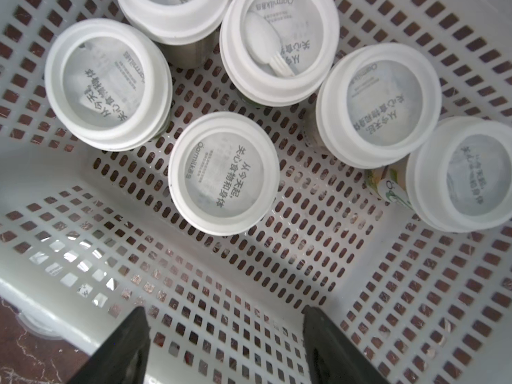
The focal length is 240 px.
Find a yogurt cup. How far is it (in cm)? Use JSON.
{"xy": [224, 163], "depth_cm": 14.8}
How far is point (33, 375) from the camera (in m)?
0.233
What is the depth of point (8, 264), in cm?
12.4
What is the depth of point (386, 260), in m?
0.215
